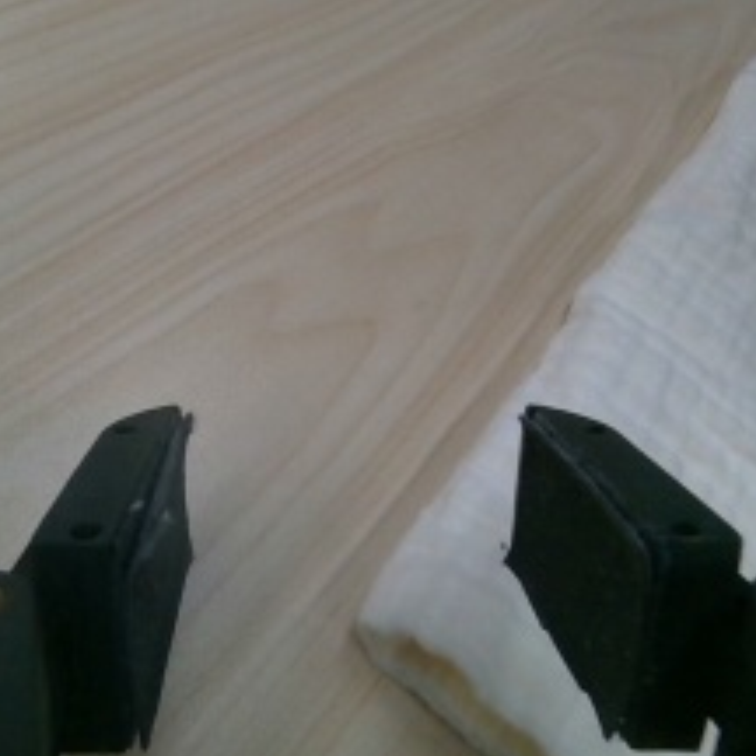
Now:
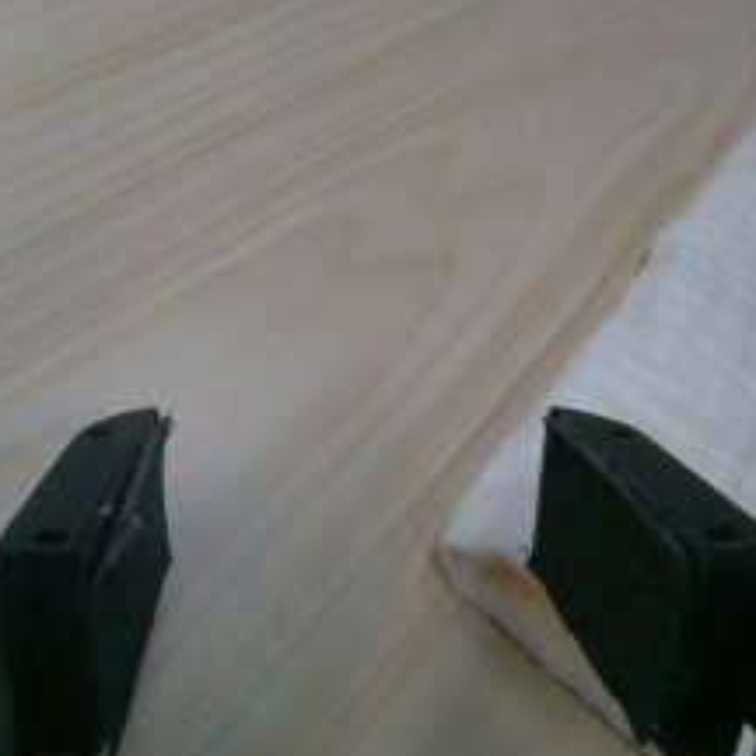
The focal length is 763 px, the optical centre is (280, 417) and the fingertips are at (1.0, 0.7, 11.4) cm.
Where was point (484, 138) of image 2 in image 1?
[408, 194]
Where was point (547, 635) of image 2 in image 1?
[467, 708]
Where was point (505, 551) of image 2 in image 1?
[415, 630]
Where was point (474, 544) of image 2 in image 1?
[386, 624]
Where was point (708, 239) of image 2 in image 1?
[626, 292]
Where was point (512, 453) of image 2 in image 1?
[430, 522]
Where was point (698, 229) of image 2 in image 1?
[616, 282]
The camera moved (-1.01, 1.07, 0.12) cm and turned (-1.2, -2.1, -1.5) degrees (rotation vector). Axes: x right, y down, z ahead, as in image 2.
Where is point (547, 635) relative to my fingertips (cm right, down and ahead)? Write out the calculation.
In image 1: (467, 708)
Lens distortion: small
Corrected for the turn = (467, 708) rotated by (1.2, 2.1, 1.5) degrees = (488, 698)
Disparity in y = 698 - 635 = 63 px
Pixels from centre = 698 - 417 = 281 px
Depth = (focal length · move down - pixels from centre · move ahead) / disparity = (763 · 1.07 - 281 · 0.12) / 63 = (816.41 - 33.72) / 63 = 782.69 / 63 = 12.4 cm
Right of the camera = (x - centre x) · depth / focal length = (547 - 280) · 12.4 / 763 = 4.3 cm
Down from the camera = (y - centre y) · depth / focal length = (635 - 417) · 12.4 / 763 = 3.5 cm
From the fingertips = (right, down, depth) - fingertips = (4.3, 3.5, 12.4) - (1.0, 0.7, 11.4) = (3.3, 2.8, 1.0) cm
Between the fingers? no
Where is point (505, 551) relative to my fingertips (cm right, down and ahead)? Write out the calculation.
In image 1: (415, 630)
Lens distortion: small
Corrected for the turn = (415, 630) rotated by (1.2, 2.1, 1.5) degrees = (438, 618)
Disparity in x = 438 - 505 = -67 px
Pixels from centre = 438 - 280 = 158 px
Depth = (focal length · move right - pixels from centre · move ahead) / disparity = (763 · (-1.01) - 158 · 0.12) / (-67) = (-770.63 - 18.96) / (-67) = -789.59 / (-67) = 11.8 cm
Right of the camera = (x - centre x) · depth / focal length = (505 - 280) · 11.8 / 763 = 3.5 cm
Down from the camera = (y - centre y) · depth / focal length = (551 - 417) · 11.8 / 763 = 2.1 cm
From the fingertips = (right, down, depth) - fingertips = (3.5, 2.1, 11.8) - (1.0, 0.7, 11.4) = (2.5, 1.4, 0.4) cm
Between the fingers? maybe
